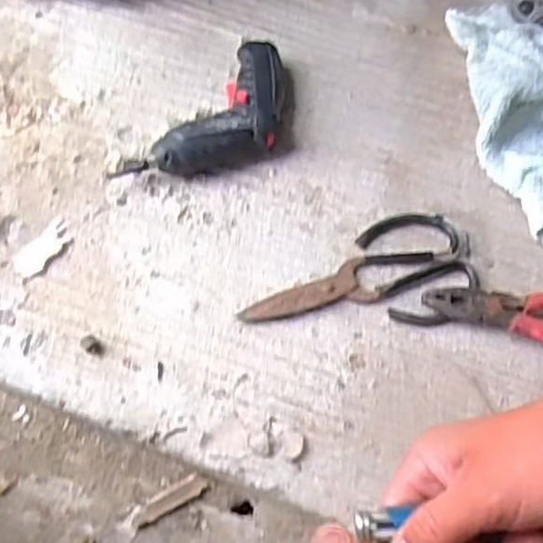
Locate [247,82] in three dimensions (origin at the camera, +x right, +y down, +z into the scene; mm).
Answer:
(-23, -183, 645)

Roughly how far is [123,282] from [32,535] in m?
0.210

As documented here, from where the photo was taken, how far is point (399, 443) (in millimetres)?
509

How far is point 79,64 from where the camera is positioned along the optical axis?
0.684 metres

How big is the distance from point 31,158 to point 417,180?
365 mm

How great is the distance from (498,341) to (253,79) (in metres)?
0.331

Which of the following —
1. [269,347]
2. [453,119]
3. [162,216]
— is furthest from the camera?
[453,119]

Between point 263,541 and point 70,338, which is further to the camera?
point 70,338

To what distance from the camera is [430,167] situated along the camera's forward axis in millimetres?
635

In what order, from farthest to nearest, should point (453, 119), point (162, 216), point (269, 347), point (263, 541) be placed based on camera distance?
point (453, 119) → point (162, 216) → point (269, 347) → point (263, 541)

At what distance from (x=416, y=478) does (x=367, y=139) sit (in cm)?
38.4

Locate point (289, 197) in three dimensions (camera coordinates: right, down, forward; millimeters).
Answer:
(17, -68, 615)

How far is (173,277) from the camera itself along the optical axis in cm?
57.3

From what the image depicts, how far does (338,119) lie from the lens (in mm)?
665

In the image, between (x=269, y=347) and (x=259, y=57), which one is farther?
(x=259, y=57)

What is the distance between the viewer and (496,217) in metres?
0.611

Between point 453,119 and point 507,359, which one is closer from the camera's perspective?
point 507,359

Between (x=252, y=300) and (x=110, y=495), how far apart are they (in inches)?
7.50

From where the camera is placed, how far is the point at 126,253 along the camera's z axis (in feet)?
1.911

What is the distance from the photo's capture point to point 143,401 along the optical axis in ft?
1.705

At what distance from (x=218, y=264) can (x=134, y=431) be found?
0.158 metres

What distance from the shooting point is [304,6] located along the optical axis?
0.742 meters

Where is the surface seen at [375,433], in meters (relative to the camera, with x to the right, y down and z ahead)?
(0.082, 0.127, 0.511)
